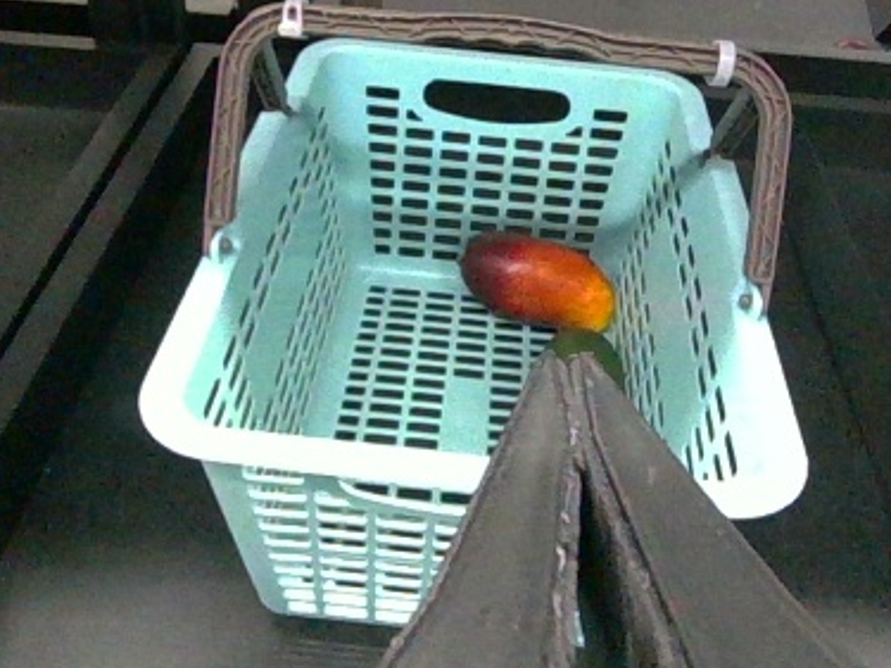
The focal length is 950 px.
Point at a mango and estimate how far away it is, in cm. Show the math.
Pixel: (538, 284)
Edges: (463, 263), (615, 301)
Span in pixels = √((615 − 463)² + (301 − 263)²) = 157 px
True span ≈ 11.8 cm
Depth = focal length × true span / span in pixels = 950 × 11.8 / 157 = 71.4 cm
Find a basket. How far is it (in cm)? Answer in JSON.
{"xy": [740, 440], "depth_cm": 44.0}
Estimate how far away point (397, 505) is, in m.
0.42
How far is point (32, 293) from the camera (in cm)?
64.7
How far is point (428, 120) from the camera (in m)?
0.70
